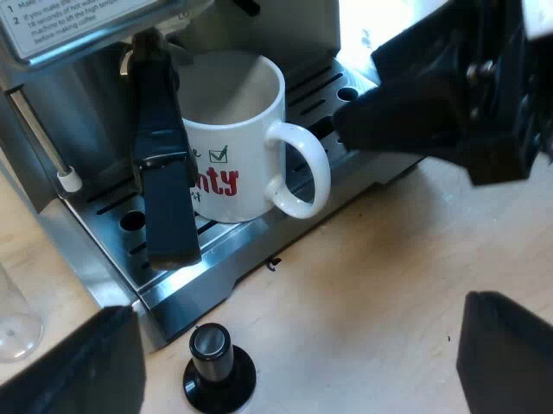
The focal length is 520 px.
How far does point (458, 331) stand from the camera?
1.276 ft

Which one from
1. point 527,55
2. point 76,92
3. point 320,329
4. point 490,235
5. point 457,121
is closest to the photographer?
point 527,55

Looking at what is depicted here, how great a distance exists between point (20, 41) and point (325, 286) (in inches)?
10.91

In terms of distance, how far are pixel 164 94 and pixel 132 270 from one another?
14.6cm

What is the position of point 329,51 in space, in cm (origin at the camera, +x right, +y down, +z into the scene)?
(4.4, -16.3, 50.7)

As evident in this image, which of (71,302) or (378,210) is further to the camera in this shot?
(378,210)

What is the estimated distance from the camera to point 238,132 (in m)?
0.310

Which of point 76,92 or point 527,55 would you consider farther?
point 76,92

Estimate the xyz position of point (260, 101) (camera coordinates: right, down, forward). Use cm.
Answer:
(-1.6, -8.2, 36.3)

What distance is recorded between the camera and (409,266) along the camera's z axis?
16.69 inches

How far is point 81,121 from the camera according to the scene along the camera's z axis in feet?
1.193

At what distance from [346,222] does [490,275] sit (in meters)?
0.122

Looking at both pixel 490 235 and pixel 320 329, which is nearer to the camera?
pixel 320 329

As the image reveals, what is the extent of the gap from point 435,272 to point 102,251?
25.5 centimetres

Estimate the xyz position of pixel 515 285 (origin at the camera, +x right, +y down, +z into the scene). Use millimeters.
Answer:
(181, 51, 413)

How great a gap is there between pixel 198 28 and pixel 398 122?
0.695 ft

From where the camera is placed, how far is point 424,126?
23.3 cm

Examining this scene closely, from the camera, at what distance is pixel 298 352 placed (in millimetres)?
378

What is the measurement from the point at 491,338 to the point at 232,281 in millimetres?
291

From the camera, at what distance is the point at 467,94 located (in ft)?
0.687

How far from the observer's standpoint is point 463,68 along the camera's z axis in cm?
20.8

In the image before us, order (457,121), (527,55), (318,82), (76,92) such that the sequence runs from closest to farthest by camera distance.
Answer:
(527,55) < (457,121) < (76,92) < (318,82)

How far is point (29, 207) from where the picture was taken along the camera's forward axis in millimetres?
406
